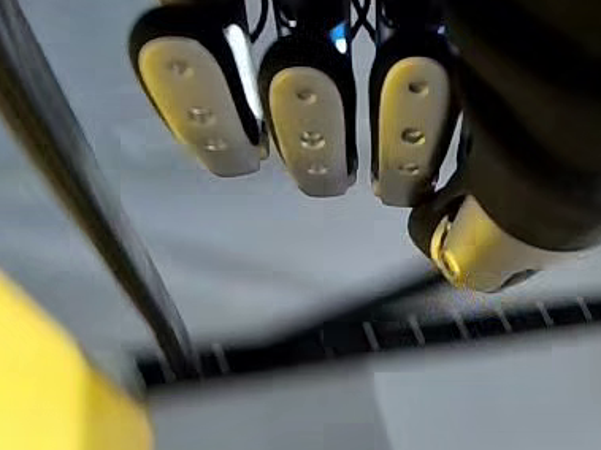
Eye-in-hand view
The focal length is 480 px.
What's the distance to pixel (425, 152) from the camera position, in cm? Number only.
9.9

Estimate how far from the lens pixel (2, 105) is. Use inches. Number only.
8.4

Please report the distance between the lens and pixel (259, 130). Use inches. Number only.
4.2

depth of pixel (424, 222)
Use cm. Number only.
11.3

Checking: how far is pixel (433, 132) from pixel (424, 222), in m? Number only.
0.026

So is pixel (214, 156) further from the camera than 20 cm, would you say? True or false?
false

